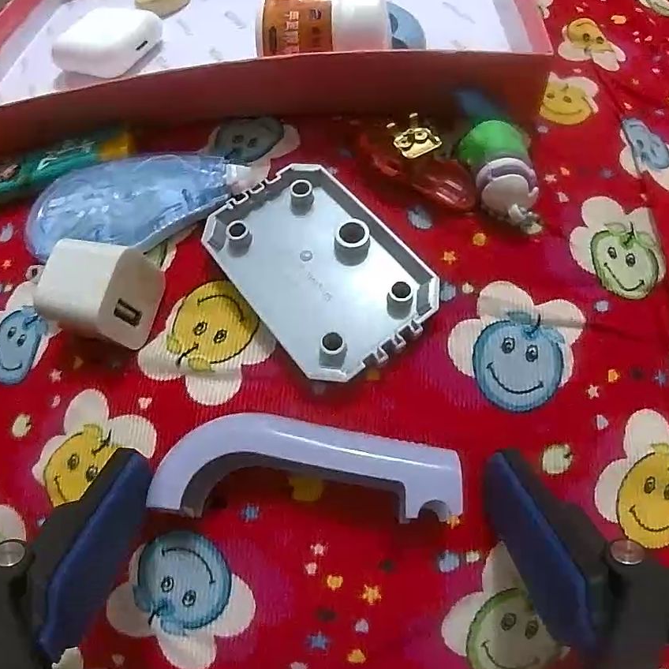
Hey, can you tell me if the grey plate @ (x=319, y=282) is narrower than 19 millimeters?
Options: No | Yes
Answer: No
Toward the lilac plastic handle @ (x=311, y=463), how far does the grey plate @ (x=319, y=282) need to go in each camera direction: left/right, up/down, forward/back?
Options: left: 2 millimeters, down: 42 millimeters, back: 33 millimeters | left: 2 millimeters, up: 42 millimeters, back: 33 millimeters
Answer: left: 2 millimeters, down: 42 millimeters, back: 33 millimeters
